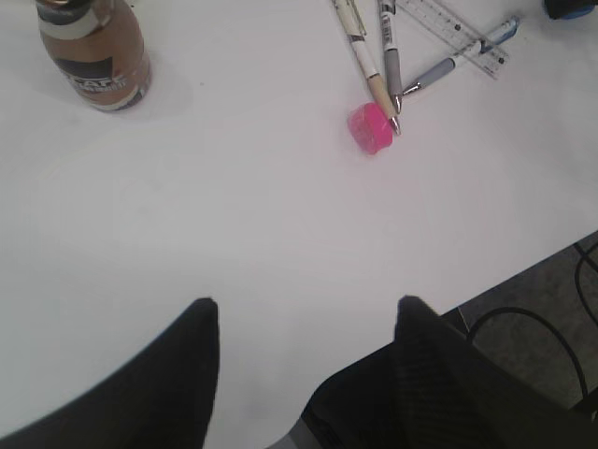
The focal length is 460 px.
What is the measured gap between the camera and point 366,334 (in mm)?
378

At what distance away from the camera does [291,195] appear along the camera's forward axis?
1.233 feet

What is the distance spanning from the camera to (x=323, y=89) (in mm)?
390

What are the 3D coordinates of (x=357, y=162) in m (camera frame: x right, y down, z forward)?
(0.048, -0.040, 0.390)

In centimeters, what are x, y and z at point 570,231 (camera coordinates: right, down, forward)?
(24.8, 2.1, 42.5)

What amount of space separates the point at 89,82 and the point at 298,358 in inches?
9.82

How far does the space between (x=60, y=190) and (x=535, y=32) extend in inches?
17.23

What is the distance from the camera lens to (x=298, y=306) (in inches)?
14.52

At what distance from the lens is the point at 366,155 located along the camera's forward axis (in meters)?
0.392

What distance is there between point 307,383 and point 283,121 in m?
0.212

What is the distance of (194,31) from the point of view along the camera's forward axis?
373mm

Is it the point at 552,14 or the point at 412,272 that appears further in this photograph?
the point at 552,14

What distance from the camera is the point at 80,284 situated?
13.30 inches

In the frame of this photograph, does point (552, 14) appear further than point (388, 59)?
Yes

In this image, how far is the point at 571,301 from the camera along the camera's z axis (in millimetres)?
1397

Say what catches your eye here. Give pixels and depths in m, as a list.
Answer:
- coffee bottle [94, 51]: 0.265 m

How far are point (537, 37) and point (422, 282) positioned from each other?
0.845ft

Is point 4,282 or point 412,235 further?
point 412,235
